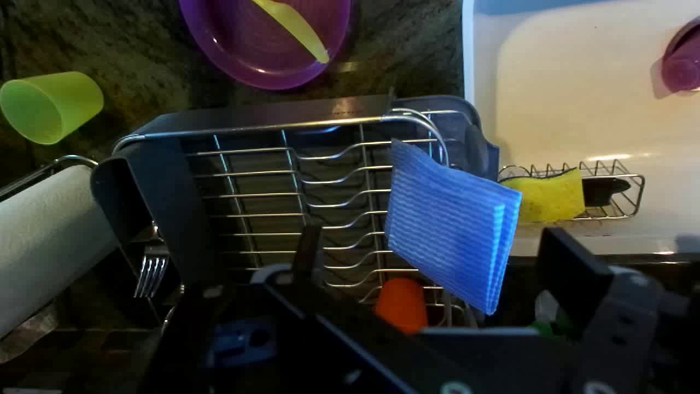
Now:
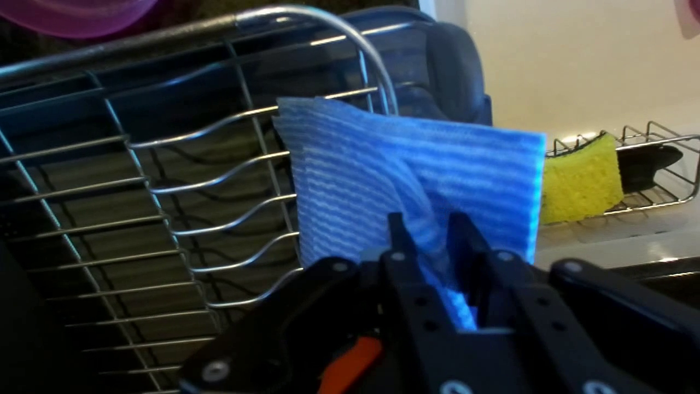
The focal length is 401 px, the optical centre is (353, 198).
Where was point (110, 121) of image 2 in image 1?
[278, 137]
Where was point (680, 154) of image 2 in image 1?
[629, 185]
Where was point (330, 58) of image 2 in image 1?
hidden
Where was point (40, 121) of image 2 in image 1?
[237, 132]
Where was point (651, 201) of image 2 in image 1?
[606, 214]
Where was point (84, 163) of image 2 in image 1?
[256, 158]
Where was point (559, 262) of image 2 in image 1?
on the gripper
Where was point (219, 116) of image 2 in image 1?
[341, 142]
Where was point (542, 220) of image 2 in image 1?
[528, 219]
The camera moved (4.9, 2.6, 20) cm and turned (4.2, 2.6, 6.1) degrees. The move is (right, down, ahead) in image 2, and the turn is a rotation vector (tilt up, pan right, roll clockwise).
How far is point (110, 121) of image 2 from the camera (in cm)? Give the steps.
Same point in image 1: (278, 137)
Lens distortion: small
Corrected for the turn = (278, 137) rotated by (-4.2, -2.6, -6.1) degrees = (255, 176)
Parallax in x = 255 - 110 = 145 px
Pixels from centre = 255 - 353 = -98 px
Depth = (focal length · move right - pixels from centre · move ahead) / parallax = (401 · 4.9 - (-98) · 20) / 145 = (1964.9 - (-1960)) / 145 = 3924.9 / 145 = 27.1 cm
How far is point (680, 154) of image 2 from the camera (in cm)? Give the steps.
Same point in image 1: (629, 185)
Lens distortion: small
Corrected for the turn = (629, 185) rotated by (-4.2, -2.6, -6.1) degrees = (601, 187)
Parallax in x = 601 - 680 = -79 px
Pixels from centre = 601 - 353 = 248 px
Depth = (focal length · move right - pixels from centre · move ahead) / parallax = (401 · 4.9 - 248 · 20) / (-79) = (1964.9 - 4960) / (-79) = -2995.1 / (-79) = 37.9 cm
